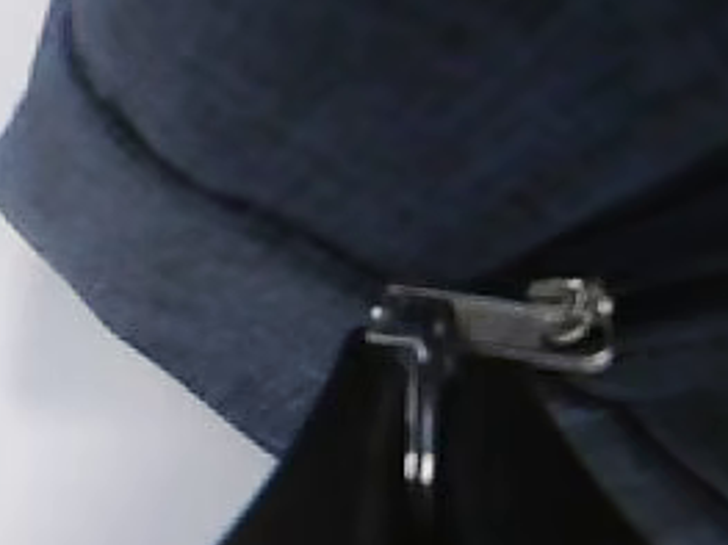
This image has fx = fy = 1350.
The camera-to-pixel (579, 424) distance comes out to 5.2 in.
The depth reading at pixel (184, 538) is 7.6 in.
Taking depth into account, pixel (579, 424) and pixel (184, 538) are 3.2 in apart.
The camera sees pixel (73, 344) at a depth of 7.7 in.
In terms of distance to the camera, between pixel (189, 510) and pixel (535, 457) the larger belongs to pixel (189, 510).
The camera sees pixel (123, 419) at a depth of 7.7 in.
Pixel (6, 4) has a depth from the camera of 8.0 in.
